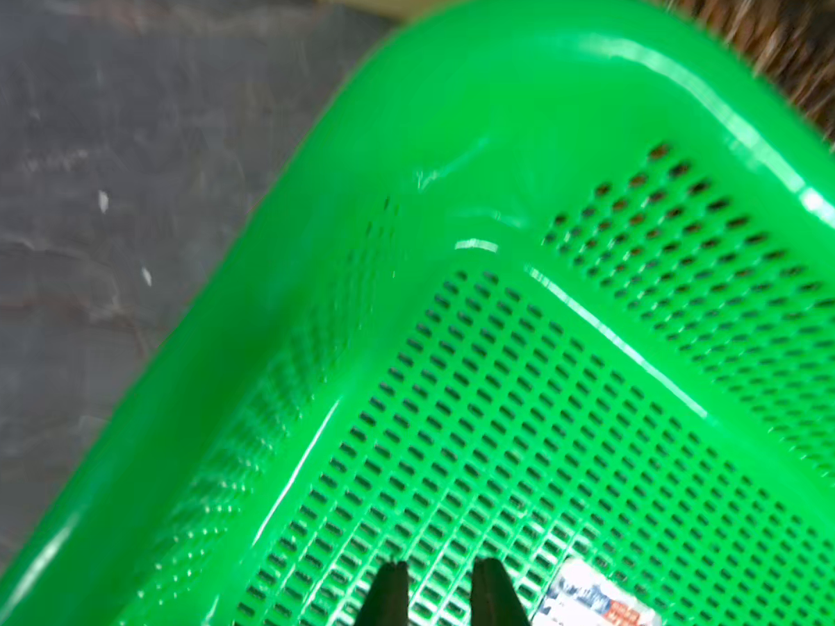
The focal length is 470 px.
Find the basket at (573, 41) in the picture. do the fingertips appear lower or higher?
lower
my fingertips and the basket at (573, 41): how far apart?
4.2 inches
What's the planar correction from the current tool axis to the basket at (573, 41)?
right by 1.1 inches, up by 3.6 inches
